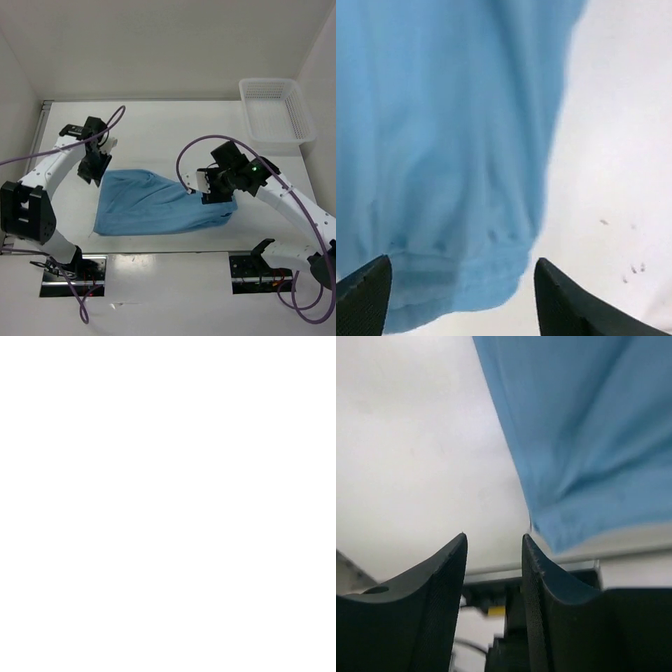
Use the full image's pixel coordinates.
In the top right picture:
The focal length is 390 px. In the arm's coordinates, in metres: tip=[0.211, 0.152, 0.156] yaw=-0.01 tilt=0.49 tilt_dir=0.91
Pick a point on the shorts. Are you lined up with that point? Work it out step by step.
Shorts: at (418, 128)
Spot straight below the gripper: (405, 147)
Gap right in the picture ≈ 0.010 m
Gap up in the picture ≈ 0.012 m
Picture right, in the arm's axes = (cos(yaw), sin(yaw)) = (cos(-0.01), sin(-0.01)) = (1.000, -0.010)
Picture up, in the arm's axes = (-sin(yaw), cos(yaw)) = (0.010, 1.000)
Move = gap right × picture right + gap up × picture up = 0.010 × (1.000, -0.010) + 0.012 × (0.010, 1.000) = (0.010, 0.012) m
Goal = tip + move = (0.211, 0.152) + (0.010, 0.012) = (0.221, 0.164) m
Length of the move = √(0.010² + 0.012²) = 0.016 m
Lined up (within 0.02 m)? 0.016 < 0.02, so yes
